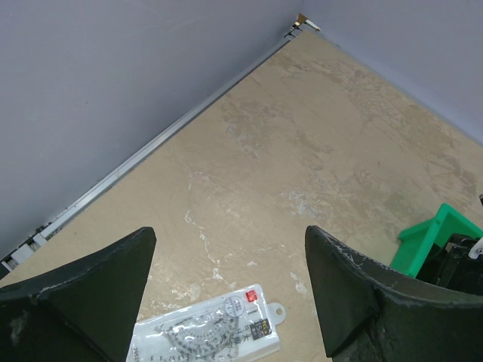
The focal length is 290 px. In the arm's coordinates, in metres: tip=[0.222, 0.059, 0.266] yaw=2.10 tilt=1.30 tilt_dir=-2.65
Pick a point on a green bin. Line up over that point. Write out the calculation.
Green bin: at (435, 230)
Going straight down, the gripper lands at: (208, 291)
Error right in the image ≈ 0.281 m
Error up in the image ≈ 0.068 m
Image right, in the arm's axes = (cos(yaw), sin(yaw)) = (cos(2.10), sin(2.10)) = (-0.505, 0.863)
Image up, in the arm's axes = (-sin(yaw), cos(yaw)) = (-0.863, -0.505)
Move = error right * image right + error up * image up = 0.281 * (-0.505, 0.863) + 0.068 * (-0.863, -0.505) = (-0.201, 0.208) m
Goal = tip + move = (0.222, 0.059) + (-0.201, 0.208) = (0.021, 0.267) m
Length of the move = sqrt((-0.201)^2 + 0.208^2) = 0.289 m
Already lined up (within 0.02 m)? 0.289 >= 0.02, so no
